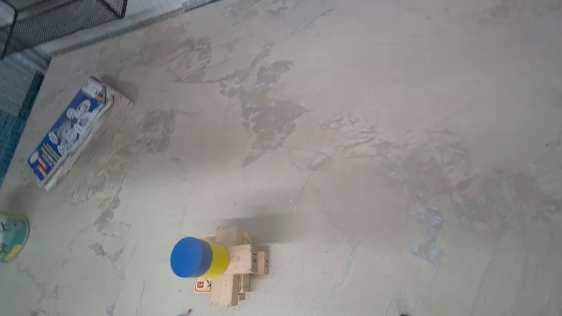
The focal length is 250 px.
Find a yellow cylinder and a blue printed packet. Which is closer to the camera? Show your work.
Yellow cylinder: pixel (218, 261), depth: about 22.0 cm
Blue printed packet: pixel (69, 134), depth: about 44.2 cm
Compare the depths: 22.0 < 44.2
Closer: yellow cylinder
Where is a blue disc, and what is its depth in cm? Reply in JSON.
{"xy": [190, 257], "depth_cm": 19.8}
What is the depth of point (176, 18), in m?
0.505
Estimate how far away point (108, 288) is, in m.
0.357
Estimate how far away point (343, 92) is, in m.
0.340
